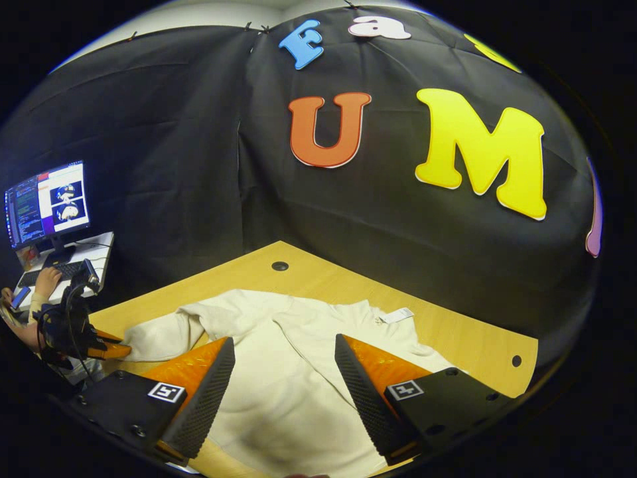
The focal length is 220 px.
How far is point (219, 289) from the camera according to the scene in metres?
0.520

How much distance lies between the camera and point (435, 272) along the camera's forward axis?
0.534 meters

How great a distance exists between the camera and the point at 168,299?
43.2 cm

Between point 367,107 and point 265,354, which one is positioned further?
point 367,107

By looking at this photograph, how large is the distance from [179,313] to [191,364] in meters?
0.383

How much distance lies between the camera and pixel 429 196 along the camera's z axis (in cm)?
48.6

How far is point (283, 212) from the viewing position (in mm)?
831

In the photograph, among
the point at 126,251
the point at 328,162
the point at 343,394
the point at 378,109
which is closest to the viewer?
the point at 343,394

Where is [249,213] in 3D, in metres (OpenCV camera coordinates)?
(-0.322, -0.140, 0.964)

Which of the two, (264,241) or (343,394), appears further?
(264,241)

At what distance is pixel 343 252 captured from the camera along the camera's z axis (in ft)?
2.360

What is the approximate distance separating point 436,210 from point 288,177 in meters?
0.524

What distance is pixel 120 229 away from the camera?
703 mm

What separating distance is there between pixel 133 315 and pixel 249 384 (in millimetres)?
352

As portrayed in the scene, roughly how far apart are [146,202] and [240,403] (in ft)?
3.339

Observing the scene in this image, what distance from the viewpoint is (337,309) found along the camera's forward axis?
1.602ft

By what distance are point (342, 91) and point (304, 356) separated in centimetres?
79.5

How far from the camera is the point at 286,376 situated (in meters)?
0.292

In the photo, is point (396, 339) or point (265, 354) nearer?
point (265, 354)

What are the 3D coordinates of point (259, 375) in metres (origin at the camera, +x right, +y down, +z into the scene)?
(-0.090, 0.266, 0.285)

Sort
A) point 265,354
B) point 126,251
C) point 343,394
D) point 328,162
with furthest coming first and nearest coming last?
1. point 126,251
2. point 328,162
3. point 265,354
4. point 343,394

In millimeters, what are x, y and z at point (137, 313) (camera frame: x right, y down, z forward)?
(-435, 209, 351)

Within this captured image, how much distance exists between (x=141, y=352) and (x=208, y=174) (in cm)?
83.1
